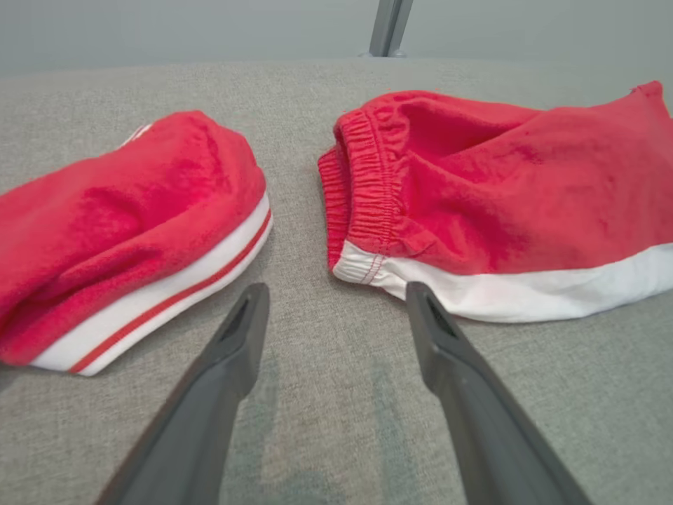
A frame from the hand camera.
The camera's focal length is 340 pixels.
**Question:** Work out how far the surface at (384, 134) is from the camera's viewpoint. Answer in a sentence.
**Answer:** From the lens, the surface at (384, 134) is about 163 millimeters away.

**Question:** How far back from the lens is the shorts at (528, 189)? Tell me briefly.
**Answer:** The depth at the shorts at (528, 189) is 169 millimeters.

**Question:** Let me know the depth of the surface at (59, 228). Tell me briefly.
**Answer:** The depth of the surface at (59, 228) is 115 millimeters.

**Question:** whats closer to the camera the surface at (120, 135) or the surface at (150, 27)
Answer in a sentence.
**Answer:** Depth-wise, of the surface at (120, 135) and the surface at (150, 27), the nearer is the surface at (120, 135).

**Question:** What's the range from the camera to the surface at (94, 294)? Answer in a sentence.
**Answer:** As far as I can tell, the surface at (94, 294) is 115 millimeters from the camera.

